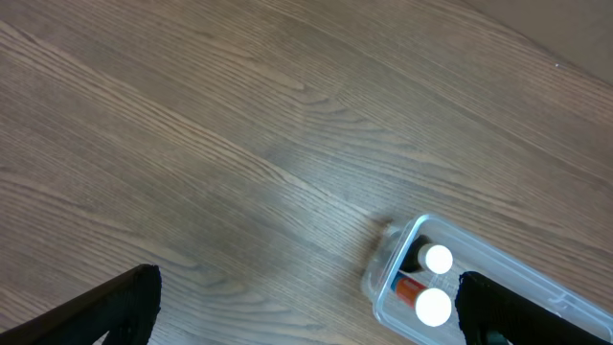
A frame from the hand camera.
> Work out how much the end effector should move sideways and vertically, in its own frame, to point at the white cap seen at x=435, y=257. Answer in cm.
13.3 cm right, then 14.8 cm down
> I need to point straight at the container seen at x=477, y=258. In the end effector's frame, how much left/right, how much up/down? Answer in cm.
24.4 cm right, then 23.3 cm down
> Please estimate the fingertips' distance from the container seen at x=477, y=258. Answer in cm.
around 43.5 cm
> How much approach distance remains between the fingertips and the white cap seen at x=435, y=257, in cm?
around 18.0 cm
